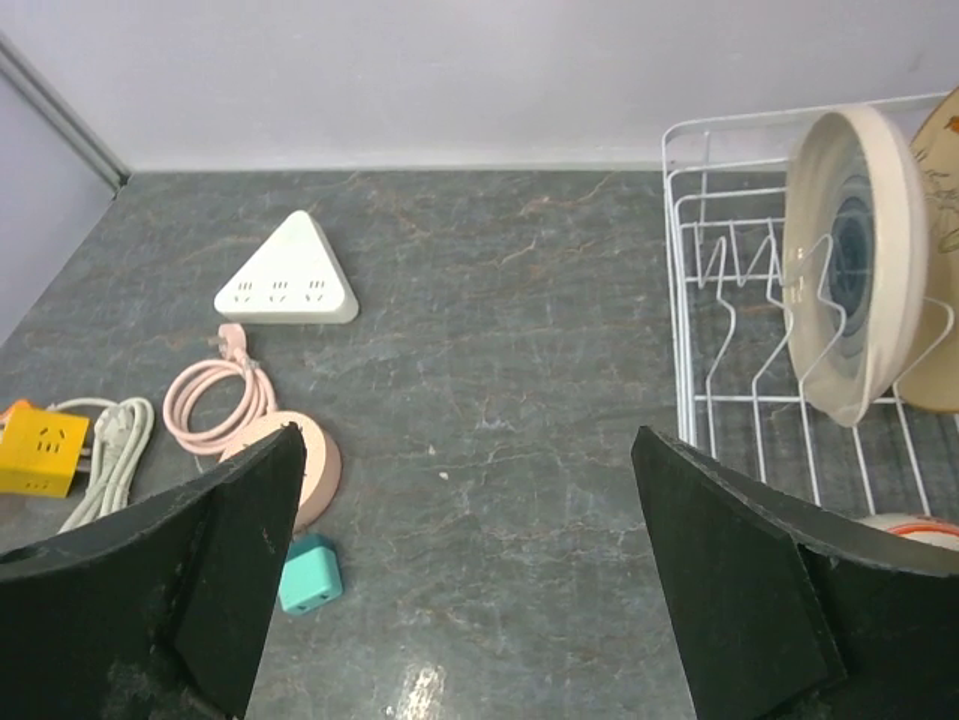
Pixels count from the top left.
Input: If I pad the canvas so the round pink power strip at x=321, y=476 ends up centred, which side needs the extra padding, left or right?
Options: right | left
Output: left
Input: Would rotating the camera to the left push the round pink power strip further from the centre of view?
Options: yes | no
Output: no
